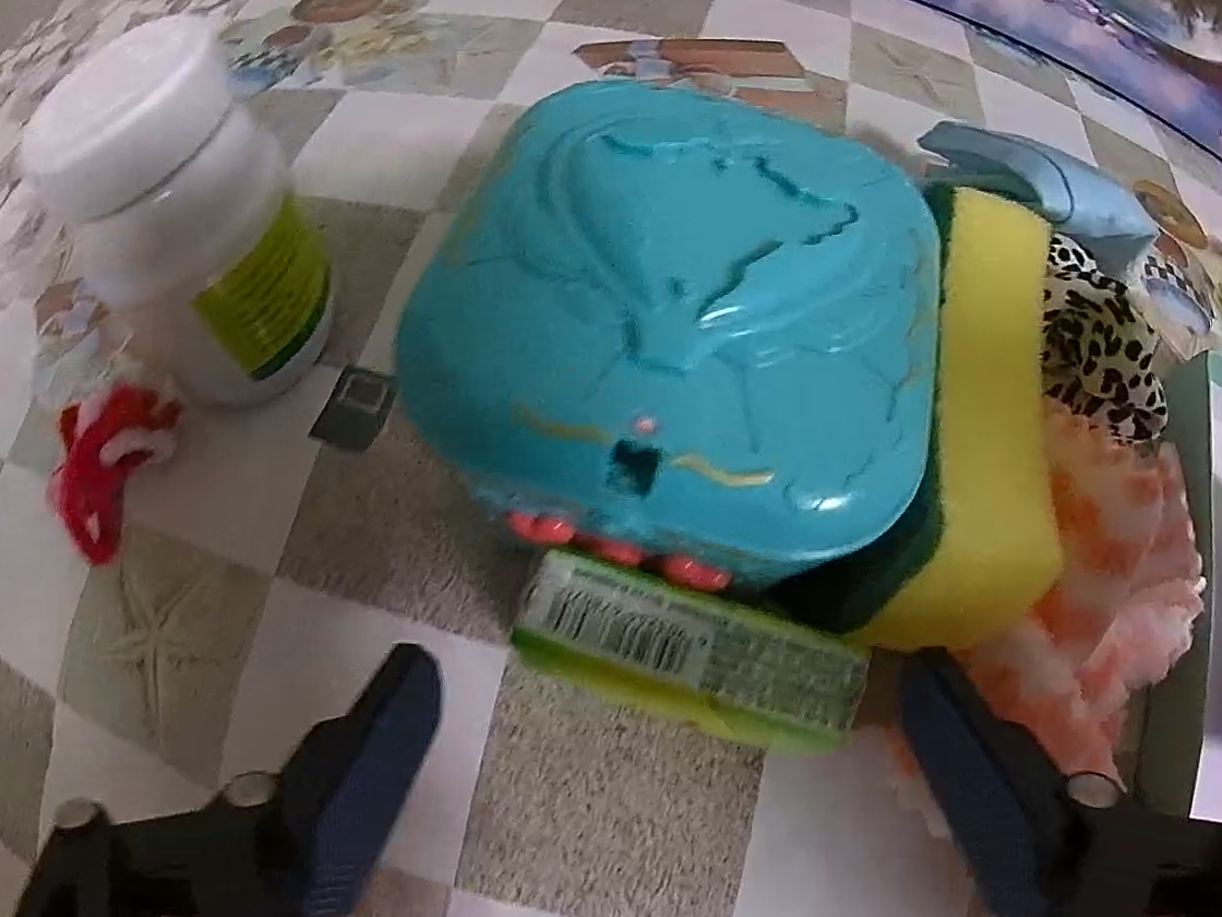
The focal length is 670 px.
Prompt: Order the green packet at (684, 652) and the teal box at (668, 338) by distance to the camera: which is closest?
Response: the teal box

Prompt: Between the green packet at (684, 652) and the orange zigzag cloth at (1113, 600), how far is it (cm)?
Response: 8.8 centimetres

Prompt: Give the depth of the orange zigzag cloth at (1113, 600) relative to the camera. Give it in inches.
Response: 4.4 inches

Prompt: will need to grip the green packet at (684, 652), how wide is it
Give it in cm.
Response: 2.3 centimetres

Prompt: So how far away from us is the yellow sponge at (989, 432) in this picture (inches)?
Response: 4.3 inches

